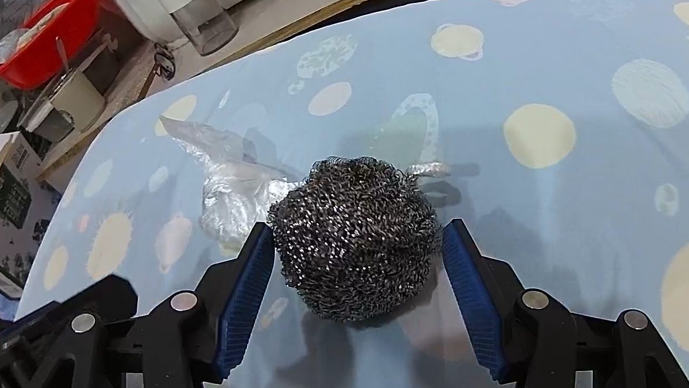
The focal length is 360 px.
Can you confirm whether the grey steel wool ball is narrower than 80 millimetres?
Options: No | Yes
Yes
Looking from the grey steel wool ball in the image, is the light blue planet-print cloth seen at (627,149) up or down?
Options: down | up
up
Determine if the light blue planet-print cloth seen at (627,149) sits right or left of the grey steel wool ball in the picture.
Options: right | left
right
